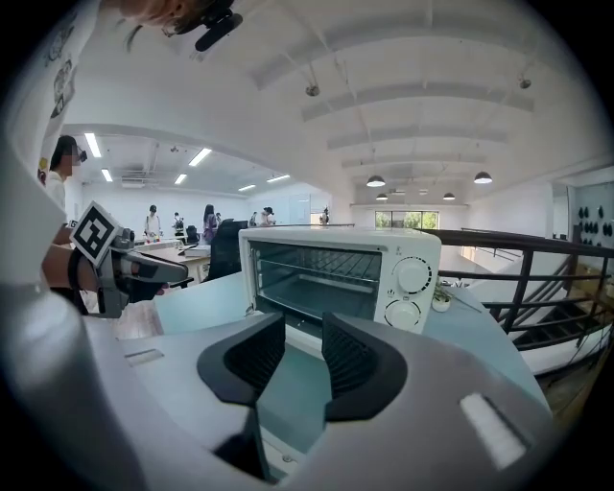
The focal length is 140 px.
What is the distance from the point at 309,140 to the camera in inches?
133.90

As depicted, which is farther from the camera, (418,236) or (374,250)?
(374,250)

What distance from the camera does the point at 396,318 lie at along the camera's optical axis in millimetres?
179

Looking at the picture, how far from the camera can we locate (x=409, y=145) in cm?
308.7

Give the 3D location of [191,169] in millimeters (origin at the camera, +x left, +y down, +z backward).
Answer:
(3793, -2416, -3727)

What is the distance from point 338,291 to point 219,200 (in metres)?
6.22

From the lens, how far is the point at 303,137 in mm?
3222

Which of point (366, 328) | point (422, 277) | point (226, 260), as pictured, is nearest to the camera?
point (366, 328)

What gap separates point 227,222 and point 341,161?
14.546 ft

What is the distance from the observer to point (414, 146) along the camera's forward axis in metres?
3.06

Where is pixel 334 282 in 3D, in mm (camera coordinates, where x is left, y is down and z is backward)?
(-97, 139, -484)

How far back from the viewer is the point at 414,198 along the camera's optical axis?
4.64 meters

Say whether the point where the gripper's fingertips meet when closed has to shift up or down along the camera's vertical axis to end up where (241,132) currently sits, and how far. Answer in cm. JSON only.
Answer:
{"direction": "up", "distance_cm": 187.3}

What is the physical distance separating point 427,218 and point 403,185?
156.9 cm

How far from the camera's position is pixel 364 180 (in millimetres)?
5211

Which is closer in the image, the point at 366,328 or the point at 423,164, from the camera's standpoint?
the point at 366,328

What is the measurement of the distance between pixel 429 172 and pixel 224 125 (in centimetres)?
602.3

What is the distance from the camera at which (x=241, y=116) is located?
186.6cm

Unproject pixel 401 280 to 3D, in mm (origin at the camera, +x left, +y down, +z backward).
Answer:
(-128, 51, -171)

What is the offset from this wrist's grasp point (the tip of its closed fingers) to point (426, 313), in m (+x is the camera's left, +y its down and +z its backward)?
(-0.181, 0.050, -0.055)

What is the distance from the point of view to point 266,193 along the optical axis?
562.1 centimetres

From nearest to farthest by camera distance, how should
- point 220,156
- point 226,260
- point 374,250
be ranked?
point 374,250, point 226,260, point 220,156

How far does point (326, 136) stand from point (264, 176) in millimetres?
2652

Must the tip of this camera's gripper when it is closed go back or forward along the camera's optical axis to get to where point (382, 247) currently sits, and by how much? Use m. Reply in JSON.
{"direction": "forward", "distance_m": 0.087}

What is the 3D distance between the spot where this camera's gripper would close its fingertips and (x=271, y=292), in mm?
346

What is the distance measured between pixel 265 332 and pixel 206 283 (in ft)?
2.46
